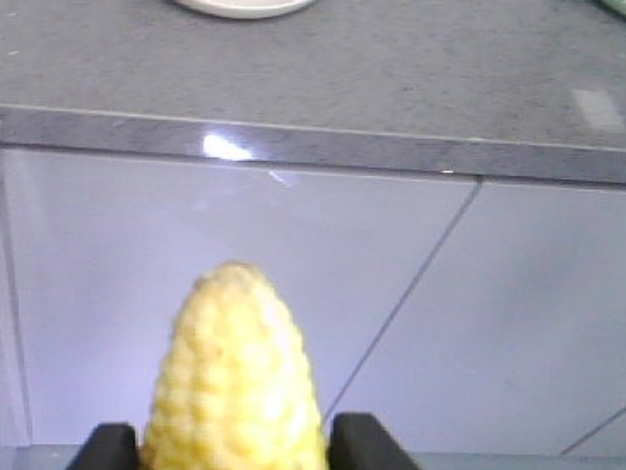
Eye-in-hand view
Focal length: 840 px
Find the distance between the point at (156, 258) and the camera. Reply in plain English.
Answer:
In this image, the depth of the point at (156, 258) is roughly 80.5 centimeters.
Find the distance between the point at (276, 419) and the camera. Reply in plain English.
Answer:
In this image, the depth of the point at (276, 419) is roughly 10.4 centimeters.
Find the distance between the point at (561, 188) and the camera. Reply in plain English.
Answer:
In this image, the depth of the point at (561, 188) is roughly 76.3 centimeters.
Find the distance between the point at (527, 351) and the camera. Reply in plain English.
Answer:
In this image, the depth of the point at (527, 351) is roughly 104.2 centimeters.
Find the distance between the point at (606, 250) and the camera. Reply in plain English.
Answer:
In this image, the depth of the point at (606, 250) is roughly 85.5 centimeters.
Find the distance between the point at (385, 441) and the camera. Reply in plain English.
Answer:
In this image, the depth of the point at (385, 441) is roughly 10.7 centimeters.
Estimate depth: the point at (467, 209). Reply in plain English.
Answer:
As far as I can tell, the point at (467, 209) is 78.6 centimeters from the camera.
